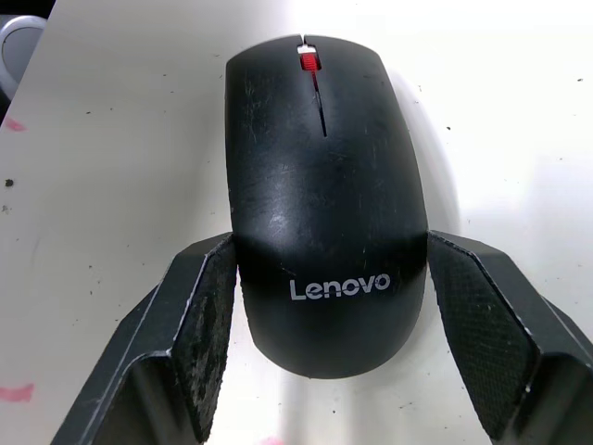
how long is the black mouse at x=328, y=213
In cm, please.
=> 10.2
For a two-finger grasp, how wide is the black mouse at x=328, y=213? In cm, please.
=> 5.4
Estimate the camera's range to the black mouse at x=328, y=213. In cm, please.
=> 8.9
